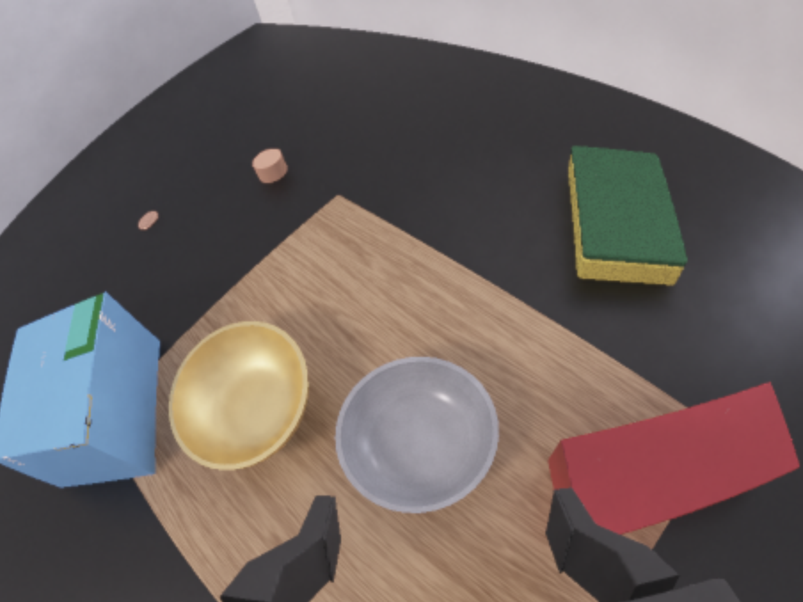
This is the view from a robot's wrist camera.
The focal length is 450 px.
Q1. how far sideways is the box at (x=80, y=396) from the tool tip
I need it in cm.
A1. Left 20.5 cm

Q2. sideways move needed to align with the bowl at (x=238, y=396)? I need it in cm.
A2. Left 12.3 cm

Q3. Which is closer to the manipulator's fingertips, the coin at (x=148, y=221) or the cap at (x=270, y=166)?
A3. The cap

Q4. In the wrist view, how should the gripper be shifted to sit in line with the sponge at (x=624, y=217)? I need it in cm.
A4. Right 13.3 cm, then up 9.1 cm

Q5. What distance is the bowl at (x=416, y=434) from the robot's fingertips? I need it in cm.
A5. ~10.6 cm

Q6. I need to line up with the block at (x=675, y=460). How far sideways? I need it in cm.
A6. Right 11.1 cm

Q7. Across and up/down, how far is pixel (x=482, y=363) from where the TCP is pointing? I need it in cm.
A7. Right 3.1 cm, then up 0.3 cm

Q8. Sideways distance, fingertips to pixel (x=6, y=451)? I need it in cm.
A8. Left 27.3 cm

